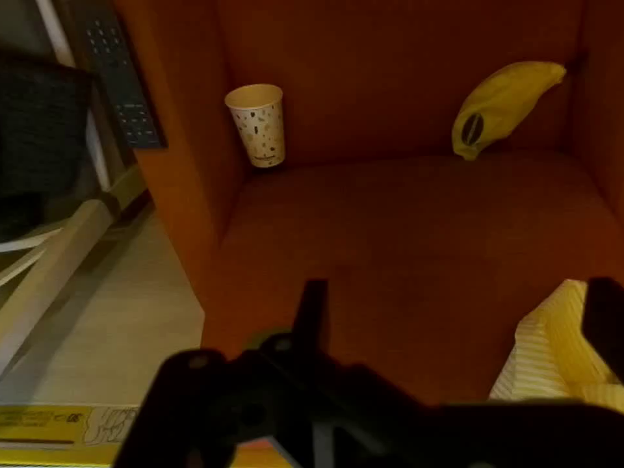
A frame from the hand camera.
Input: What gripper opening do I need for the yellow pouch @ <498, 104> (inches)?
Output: Something like 3.5 inches.
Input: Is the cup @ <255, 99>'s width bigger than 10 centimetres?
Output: No.
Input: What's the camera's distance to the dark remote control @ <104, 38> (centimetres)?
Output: About 52.6 centimetres.
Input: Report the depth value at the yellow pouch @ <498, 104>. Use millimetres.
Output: 743 millimetres or so.
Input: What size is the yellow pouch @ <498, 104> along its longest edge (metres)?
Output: It's 0.188 metres long.
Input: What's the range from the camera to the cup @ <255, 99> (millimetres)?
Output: It's roughly 758 millimetres from the lens.
